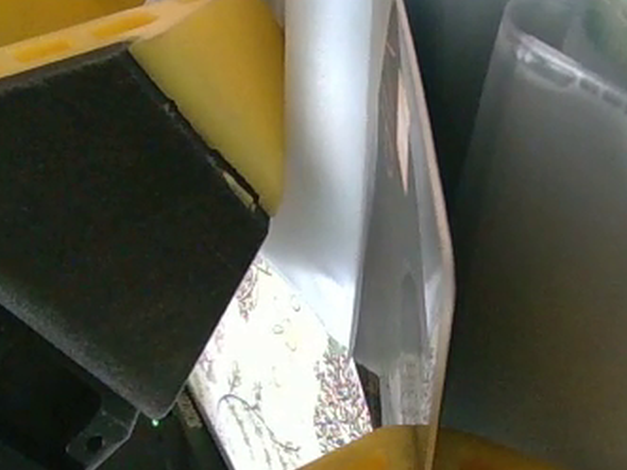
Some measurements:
Q: How far into the scene is pixel <601, 393>, counting from the camera? A rough figure will do. Tell me briefly.
A: The scene depth at pixel <601, 393> is 81 mm.
Q: Kindly provide the distance between pixel <491, 225> and pixel <601, 393>. A rough figure will do. Tell me briefly.
A: Pixel <491, 225> and pixel <601, 393> are 25 mm apart.
Q: Compare pixel <4, 382> with pixel <554, 363>: which one is closer to the camera? Use a full sentence.
A: For pixel <4, 382> versus pixel <554, 363>, closer to the camera is pixel <554, 363>.
Q: Has pixel <14, 418> got more than 70 mm of space between it and the camera?
A: Yes
